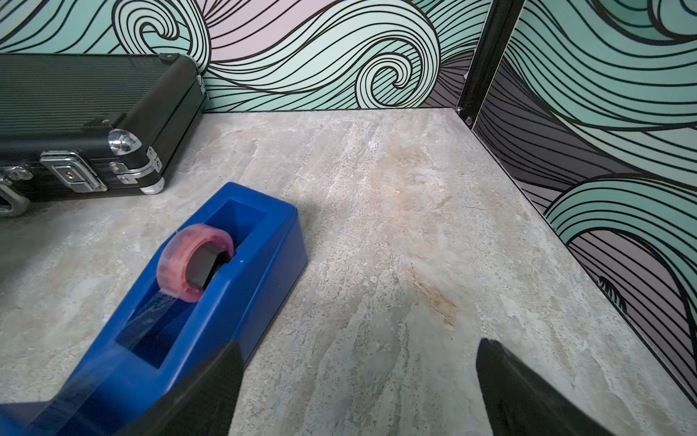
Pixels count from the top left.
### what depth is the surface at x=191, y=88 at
0.335 meters

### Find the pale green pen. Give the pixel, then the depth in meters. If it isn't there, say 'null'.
null

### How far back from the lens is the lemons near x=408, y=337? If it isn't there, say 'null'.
null

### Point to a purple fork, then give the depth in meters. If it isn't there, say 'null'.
null

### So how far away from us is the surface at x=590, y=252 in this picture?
0.279 meters

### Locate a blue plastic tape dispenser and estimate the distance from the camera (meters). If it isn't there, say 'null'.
x=196, y=295, 0.134 meters

